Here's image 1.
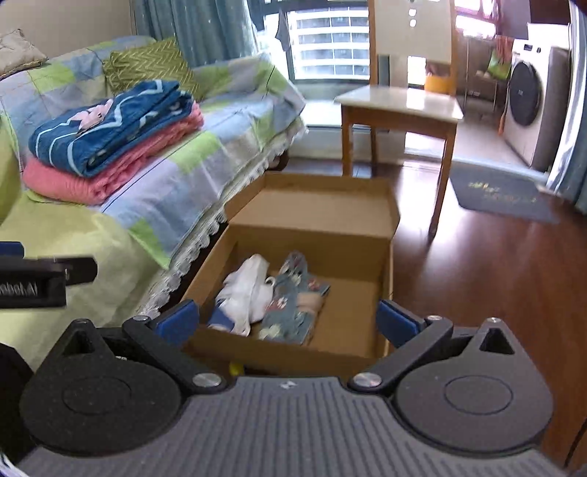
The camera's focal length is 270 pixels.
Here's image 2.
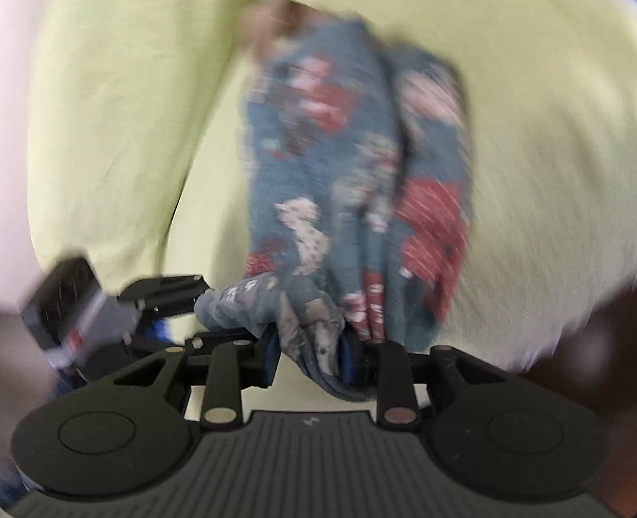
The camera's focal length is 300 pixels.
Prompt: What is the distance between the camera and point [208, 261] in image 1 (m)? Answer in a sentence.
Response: It's about 0.477 meters away.

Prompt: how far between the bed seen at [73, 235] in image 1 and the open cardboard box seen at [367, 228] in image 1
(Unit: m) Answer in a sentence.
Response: I get 0.572 meters.

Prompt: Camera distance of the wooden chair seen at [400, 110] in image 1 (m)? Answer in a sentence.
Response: It's 0.688 meters away.

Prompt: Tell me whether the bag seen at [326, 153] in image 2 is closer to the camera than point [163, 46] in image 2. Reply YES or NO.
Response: YES

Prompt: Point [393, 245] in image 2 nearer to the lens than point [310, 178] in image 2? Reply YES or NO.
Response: YES

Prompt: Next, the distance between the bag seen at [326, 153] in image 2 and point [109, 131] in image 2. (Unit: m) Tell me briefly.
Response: 0.545 meters

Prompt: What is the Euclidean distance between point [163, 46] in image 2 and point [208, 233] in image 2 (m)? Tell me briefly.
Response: Best guess: 0.334 meters.

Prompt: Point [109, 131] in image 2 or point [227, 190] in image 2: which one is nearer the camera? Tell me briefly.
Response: point [227, 190] in image 2

